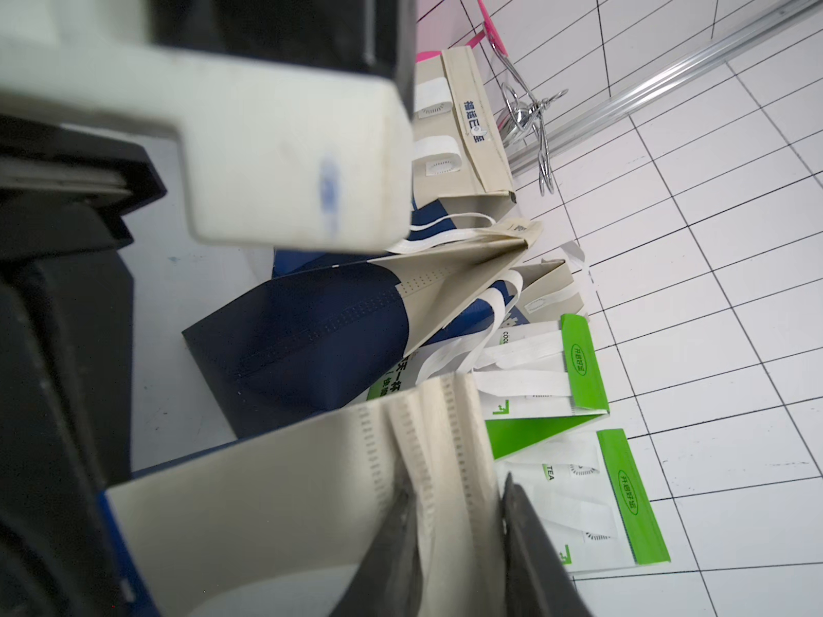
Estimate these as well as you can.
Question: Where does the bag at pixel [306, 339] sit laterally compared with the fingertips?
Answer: 10.9 centimetres left or so.

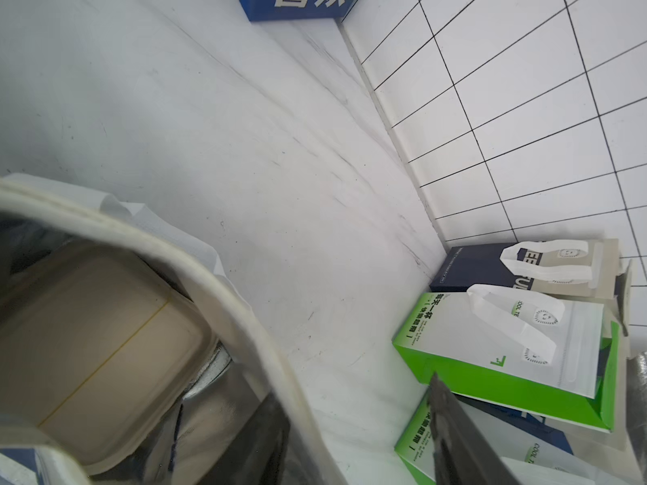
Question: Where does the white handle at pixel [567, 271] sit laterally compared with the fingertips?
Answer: 29.2 centimetres right or so.

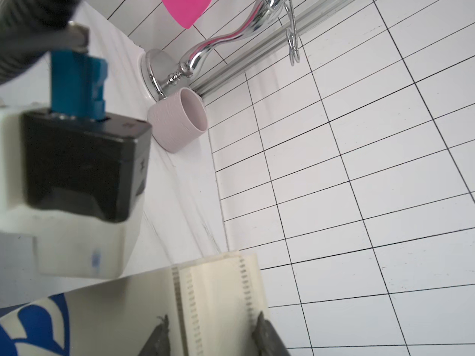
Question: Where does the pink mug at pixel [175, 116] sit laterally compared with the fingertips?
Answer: 7.2 centimetres left or so.

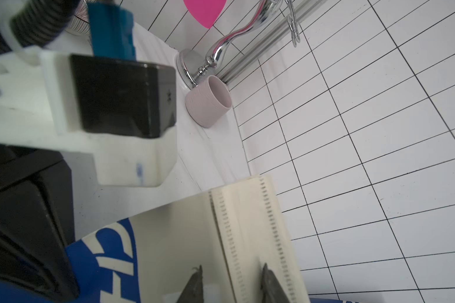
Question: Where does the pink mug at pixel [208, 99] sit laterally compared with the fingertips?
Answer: 6.3 centimetres left or so.

